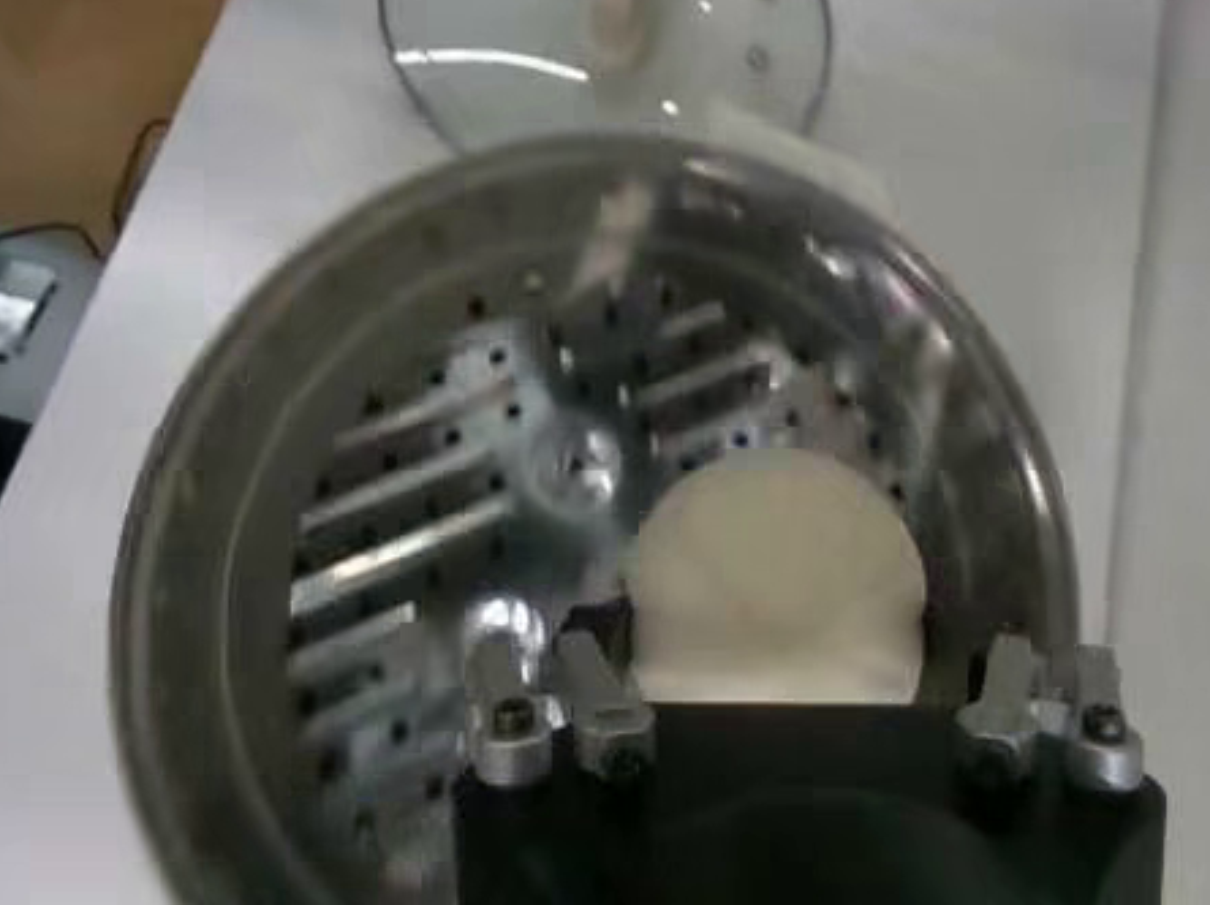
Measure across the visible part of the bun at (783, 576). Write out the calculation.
Physical size: about 7.4 cm
Opposite edges: (634, 576), (923, 576)
Size in the image = 923 - 634 = 289 px
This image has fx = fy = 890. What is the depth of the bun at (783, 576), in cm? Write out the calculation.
Distance = focal length * physical size / size in the image = 890 * 7.4 / 289 = 22.8 cm
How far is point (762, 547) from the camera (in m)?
0.226
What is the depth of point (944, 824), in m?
0.134
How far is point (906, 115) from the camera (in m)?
0.599
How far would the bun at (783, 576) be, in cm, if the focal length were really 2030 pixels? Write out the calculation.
Distance = focal length * physical size / size in the image = 2030 * 7.4 / 289 = 52.0 cm
